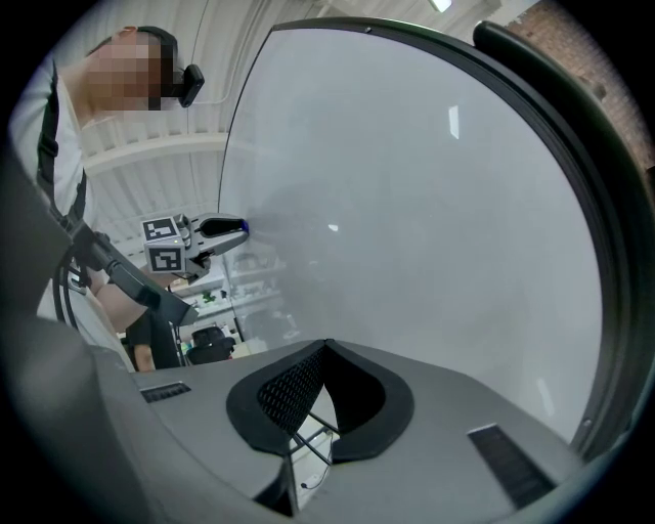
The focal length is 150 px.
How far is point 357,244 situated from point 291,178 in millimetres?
132

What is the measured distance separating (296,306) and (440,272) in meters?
0.204

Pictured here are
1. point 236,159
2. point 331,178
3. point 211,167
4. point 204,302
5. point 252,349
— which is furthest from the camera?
point 204,302

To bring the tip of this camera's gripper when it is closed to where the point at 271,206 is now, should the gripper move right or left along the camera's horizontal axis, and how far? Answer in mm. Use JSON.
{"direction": "left", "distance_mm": 82}

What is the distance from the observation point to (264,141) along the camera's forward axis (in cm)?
23.7

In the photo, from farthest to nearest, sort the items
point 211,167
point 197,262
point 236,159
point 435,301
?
point 211,167 → point 236,159 → point 197,262 → point 435,301

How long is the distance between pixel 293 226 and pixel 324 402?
303 mm

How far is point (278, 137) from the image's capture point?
19.7 centimetres

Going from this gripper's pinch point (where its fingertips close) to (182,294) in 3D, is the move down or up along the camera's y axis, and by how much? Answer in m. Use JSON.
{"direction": "down", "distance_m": 0.542}

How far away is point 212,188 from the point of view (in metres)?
2.079

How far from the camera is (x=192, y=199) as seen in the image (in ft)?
6.652

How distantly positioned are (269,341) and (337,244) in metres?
0.412

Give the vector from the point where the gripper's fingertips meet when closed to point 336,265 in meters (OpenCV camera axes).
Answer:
(0.018, -0.048, 0.047)

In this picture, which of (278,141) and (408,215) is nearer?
(408,215)

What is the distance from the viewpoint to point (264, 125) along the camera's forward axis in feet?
0.757

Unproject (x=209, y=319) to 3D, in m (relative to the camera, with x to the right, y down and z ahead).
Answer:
(-2.034, 1.041, 2.237)

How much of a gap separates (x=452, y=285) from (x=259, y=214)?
0.317 metres

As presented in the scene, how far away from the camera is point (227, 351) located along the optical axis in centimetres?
144.4

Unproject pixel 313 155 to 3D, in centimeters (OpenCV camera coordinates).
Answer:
(-1.3, -11.5, 14.9)

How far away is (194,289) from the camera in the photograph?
2207 mm

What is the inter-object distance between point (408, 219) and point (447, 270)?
0.134ft

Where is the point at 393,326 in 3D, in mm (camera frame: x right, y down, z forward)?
(56, 54, 115)

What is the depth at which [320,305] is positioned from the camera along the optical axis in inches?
7.33

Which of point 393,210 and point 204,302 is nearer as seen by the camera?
point 393,210

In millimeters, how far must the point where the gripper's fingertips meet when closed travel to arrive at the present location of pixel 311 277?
90

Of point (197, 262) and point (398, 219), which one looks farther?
point (197, 262)

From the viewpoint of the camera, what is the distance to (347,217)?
132mm
